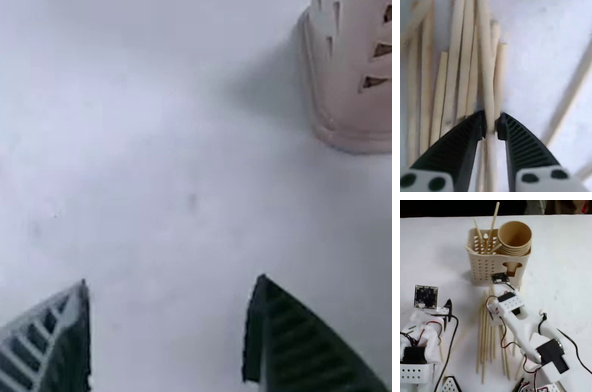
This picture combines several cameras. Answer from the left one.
In the depth comparison of the point at x=381, y=370 and the point at x=388, y=176, the closer one is the point at x=381, y=370.
The image puts the point at x=168, y=239 at a depth of 25.9 cm.
In the real scene, the point at x=188, y=202 and the point at x=79, y=312 are separated by 14.9 cm, point to point.
Relative to the camera, the point at x=79, y=312 sits at a depth of 12.0 cm.
In the real scene, the point at x=388, y=176 and the point at x=168, y=239 are separated by 8.9 cm, point to point.
The distance of the point at x=8, y=274 from the point at x=381, y=370 is about 13.5 cm.
